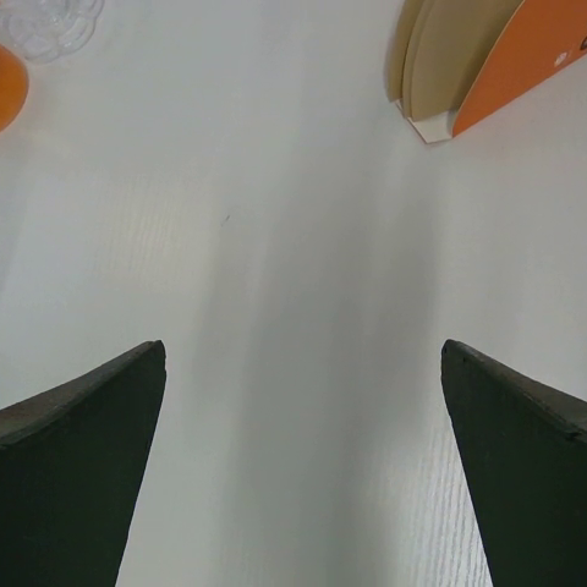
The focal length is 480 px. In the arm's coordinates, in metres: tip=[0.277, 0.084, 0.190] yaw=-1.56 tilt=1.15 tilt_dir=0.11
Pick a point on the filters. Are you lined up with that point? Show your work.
Filters: at (432, 49)
Going straight down, the gripper lands at: (361, 385)
Offset right in the image ≈ 0.057 m
Offset up in the image ≈ 0.204 m
Image right, in the arm's axes = (cos(yaw), sin(yaw)) = (cos(-1.56), sin(-1.56)) = (0.011, -1.000)
Image up, in the arm's axes = (-sin(yaw), cos(yaw)) = (1.000, 0.011)
Move = offset right × image right + offset up × image up = 0.057 × (0.011, -1.000) + 0.204 × (1.000, 0.011) = (0.205, -0.055) m
New position = tip + move = (0.277, 0.084) + (0.205, -0.055) = (0.482, 0.029) m
Distance to move = √(0.205² + (-0.055)²) = 0.212 m
Lined up (within 0.02 m)? 0.212 ≥ 0.02, so no
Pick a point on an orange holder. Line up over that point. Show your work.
Orange holder: at (533, 49)
Going straight down, the gripper lands at: (361, 385)
Offset right in the image ≈ 0.114 m
Offset up in the image ≈ 0.189 m
Image right, in the arm's axes = (cos(yaw), sin(yaw)) = (cos(-1.56), sin(-1.56)) = (0.011, -1.000)
Image up, in the arm's axes = (-sin(yaw), cos(yaw)) = (1.000, 0.011)
Move = offset right × image right + offset up × image up = 0.114 × (0.011, -1.000) + 0.189 × (1.000, 0.011) = (0.190, -0.112) m
New position = tip + move = (0.277, 0.084) + (0.190, -0.112) = (0.467, -0.028) m
Distance to move = √(0.190² + (-0.112)²) = 0.221 m
Lined up before the move (within 0.02 m)? 0.221 ≥ 0.02, so no
